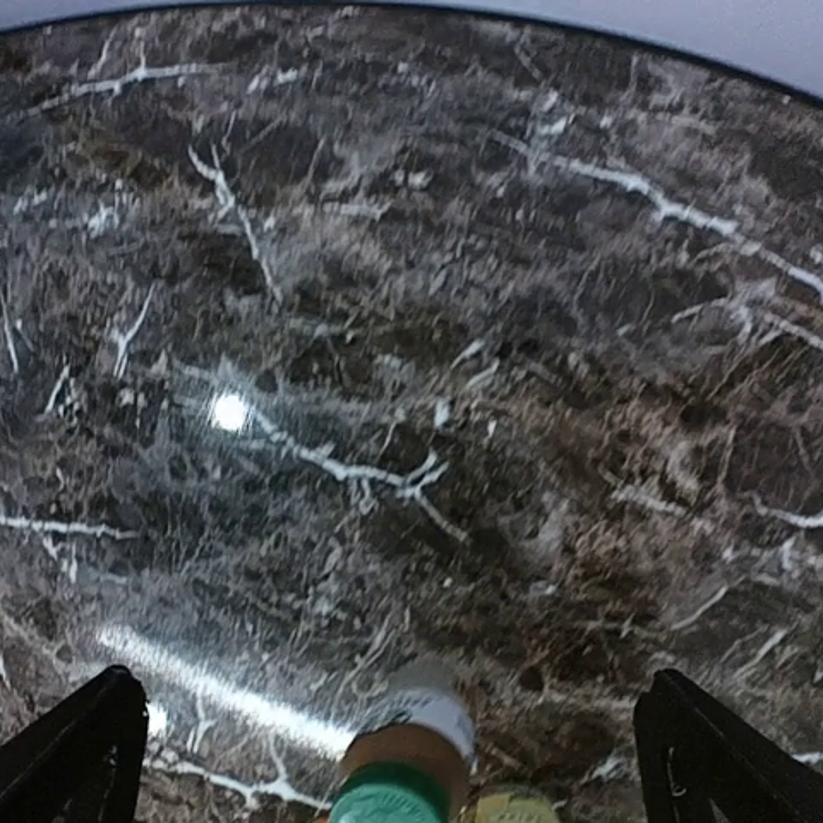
[request] Report the green cap's offset above or below the gripper's aim line in the gripper's frame. Use cm.
[reply] 9.5 cm down.
[request] The distance from the gripper fingertips to the white label is what in cm?
[reply] 15.0 cm.
[request] how far away is the green cap from the camera in this shot
Use cm.
[reply] 16.4 cm.
[request] Sideways distance, fingertips to the green cap in cm?
[reply] 0.3 cm to the left.
